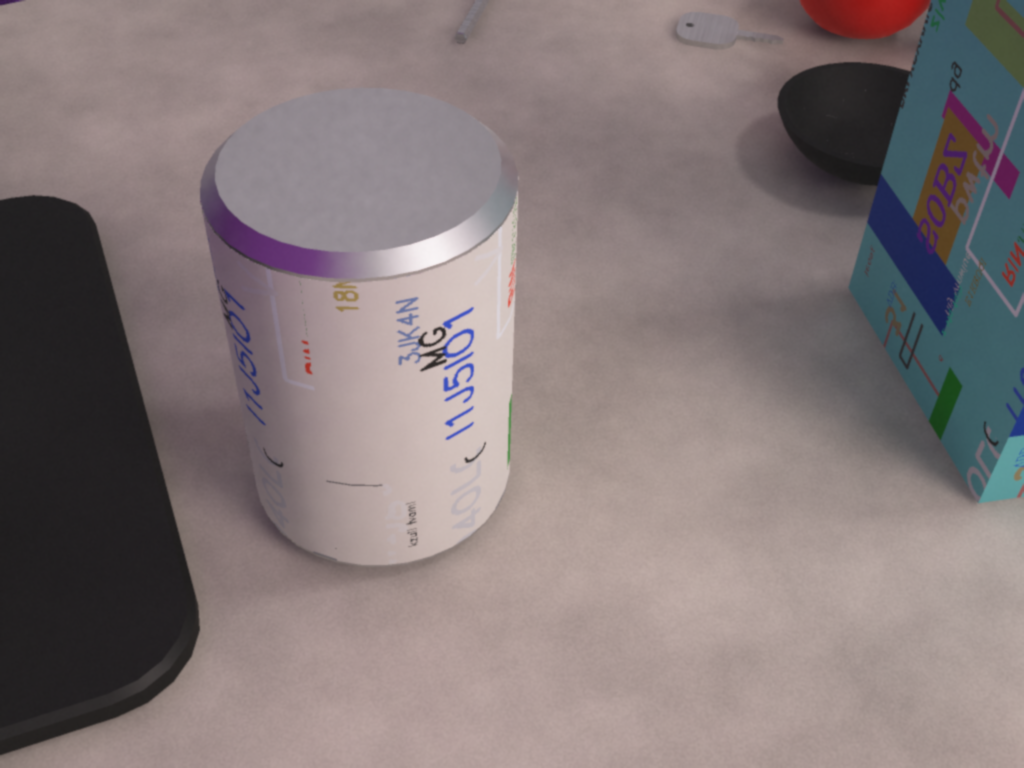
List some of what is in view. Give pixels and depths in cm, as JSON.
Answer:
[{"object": "can", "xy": [369, 317], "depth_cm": 26.3}]

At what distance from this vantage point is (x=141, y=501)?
0.334 m

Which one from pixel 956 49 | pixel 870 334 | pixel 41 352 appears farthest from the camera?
pixel 870 334

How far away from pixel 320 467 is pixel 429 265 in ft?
0.228

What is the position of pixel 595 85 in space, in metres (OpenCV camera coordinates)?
(0.036, -0.128, 0.513)

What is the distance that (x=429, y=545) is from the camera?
1.066 feet

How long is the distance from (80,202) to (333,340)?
0.734ft

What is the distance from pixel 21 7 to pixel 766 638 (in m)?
0.444

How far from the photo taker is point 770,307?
16.26 inches

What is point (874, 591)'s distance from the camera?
1.081 ft

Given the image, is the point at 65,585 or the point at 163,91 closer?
the point at 65,585

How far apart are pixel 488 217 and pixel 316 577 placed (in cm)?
11.9

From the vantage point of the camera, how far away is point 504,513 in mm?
346

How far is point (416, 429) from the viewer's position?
0.292 m

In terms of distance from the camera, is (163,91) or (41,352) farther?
(163,91)

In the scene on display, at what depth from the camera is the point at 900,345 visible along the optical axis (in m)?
0.387

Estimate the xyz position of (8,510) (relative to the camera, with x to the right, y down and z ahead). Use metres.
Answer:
(-0.139, 0.035, 0.330)

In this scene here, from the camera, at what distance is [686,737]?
29.7cm
